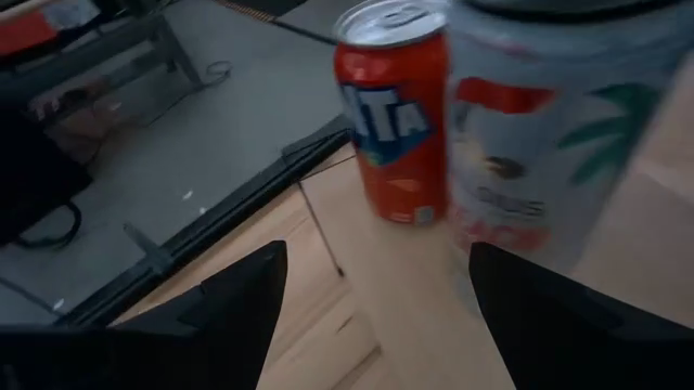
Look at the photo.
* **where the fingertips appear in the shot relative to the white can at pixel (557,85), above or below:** below
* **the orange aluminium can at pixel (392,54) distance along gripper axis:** 2.4 inches
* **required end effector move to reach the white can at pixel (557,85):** 1.4 inches right, 2.1 inches up and 0.7 inches back
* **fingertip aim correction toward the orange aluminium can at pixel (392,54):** 0.3 inches right and 2.4 inches up
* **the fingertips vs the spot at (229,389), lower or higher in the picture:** higher
